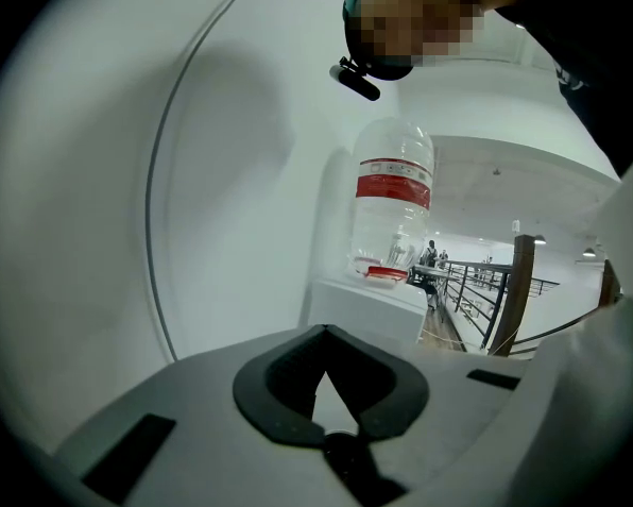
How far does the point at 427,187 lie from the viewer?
0.32 meters

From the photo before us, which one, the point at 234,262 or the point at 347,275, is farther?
the point at 347,275

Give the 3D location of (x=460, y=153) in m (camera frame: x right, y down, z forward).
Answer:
(3.580, -2.496, 2.722)

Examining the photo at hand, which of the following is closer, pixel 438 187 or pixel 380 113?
pixel 380 113

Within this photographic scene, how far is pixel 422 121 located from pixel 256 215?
6.403 ft

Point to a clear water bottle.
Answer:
(391,197)

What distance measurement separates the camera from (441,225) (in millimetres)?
4414

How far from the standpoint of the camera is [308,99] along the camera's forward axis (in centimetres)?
27.0

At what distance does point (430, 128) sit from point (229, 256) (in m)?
1.99

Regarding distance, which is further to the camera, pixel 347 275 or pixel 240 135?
pixel 347 275

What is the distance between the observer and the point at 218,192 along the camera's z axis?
19.1 cm

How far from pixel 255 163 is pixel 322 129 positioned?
0.744 ft

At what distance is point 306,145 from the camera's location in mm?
307

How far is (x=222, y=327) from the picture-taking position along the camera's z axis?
0.23 meters

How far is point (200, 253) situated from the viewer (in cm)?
18.8

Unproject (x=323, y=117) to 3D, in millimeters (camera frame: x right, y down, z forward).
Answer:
(14, -339, 325)

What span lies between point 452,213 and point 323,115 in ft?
19.55

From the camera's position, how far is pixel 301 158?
0.30m
